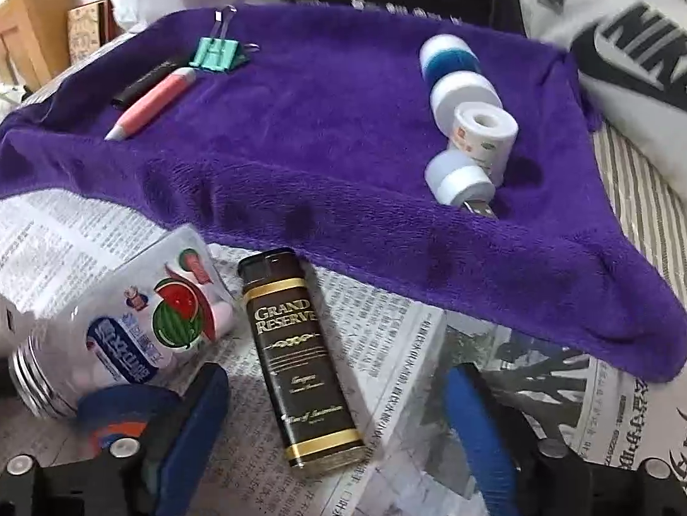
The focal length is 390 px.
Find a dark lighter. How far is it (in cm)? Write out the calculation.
Pixel: (302, 365)
Edges: (262, 373), (330, 352)
Size in the image = sqrt((330 - 262)**2 + (373 - 352)**2) = 71 px
Physical size ~ 2.2 cm
Depth = focal length * physical size / size in the image = 390 * 2.2 / 71 = 12.1 cm
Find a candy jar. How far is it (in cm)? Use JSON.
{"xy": [129, 327], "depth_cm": 10.2}
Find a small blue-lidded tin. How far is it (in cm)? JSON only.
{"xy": [122, 419], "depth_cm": 9.3}
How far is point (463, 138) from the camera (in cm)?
15.2
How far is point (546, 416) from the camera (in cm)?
10.9
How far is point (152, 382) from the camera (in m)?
0.109
